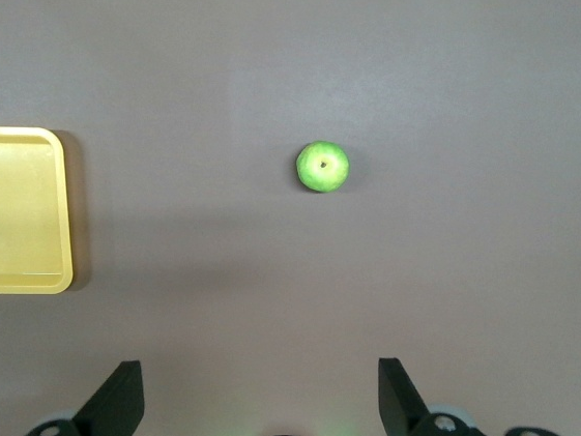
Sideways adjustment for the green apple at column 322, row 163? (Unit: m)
0.066 meters right
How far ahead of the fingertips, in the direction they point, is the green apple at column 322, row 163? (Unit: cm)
43.0 centimeters
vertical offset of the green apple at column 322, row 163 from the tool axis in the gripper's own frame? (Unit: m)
0.095 meters up
